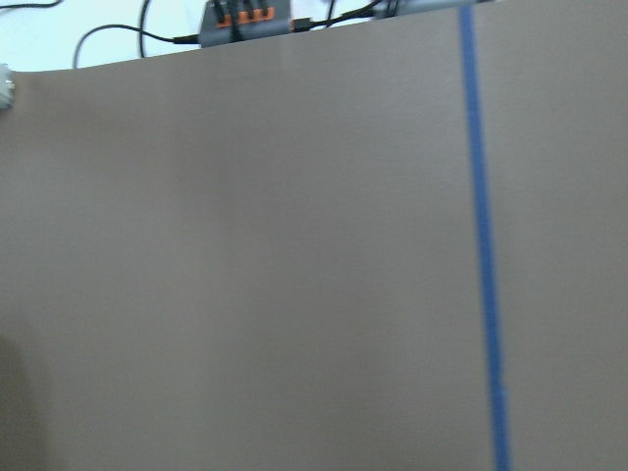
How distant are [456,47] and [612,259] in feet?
0.600

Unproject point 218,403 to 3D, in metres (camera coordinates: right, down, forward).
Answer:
(-0.068, 0.120, 0.320)

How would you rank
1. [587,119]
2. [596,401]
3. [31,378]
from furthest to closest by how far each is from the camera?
[31,378], [587,119], [596,401]

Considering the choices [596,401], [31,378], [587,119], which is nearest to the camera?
[596,401]

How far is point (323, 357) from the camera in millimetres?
314

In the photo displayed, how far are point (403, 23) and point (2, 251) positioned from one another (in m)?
0.367

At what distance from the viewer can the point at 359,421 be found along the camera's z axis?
0.304 m

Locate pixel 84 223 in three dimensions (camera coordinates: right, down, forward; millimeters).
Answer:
(-183, -9, 361)

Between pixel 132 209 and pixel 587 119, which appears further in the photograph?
pixel 132 209

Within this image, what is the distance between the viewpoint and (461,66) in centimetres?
33.2

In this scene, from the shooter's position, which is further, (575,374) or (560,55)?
(560,55)

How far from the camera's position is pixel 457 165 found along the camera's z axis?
321 mm

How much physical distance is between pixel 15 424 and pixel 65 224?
15.5cm

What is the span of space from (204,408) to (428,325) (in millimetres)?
167

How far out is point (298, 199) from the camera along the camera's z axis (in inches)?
13.23

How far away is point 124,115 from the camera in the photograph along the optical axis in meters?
0.371

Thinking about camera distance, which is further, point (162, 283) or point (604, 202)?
point (162, 283)

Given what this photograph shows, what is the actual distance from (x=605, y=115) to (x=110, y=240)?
0.372 m

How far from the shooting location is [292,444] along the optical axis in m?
0.308

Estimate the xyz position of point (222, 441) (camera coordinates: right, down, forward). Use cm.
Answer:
(-6.5, 14.4, 31.5)

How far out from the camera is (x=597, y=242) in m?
0.298

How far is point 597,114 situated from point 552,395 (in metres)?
0.192

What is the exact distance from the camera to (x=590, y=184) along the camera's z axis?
0.305m
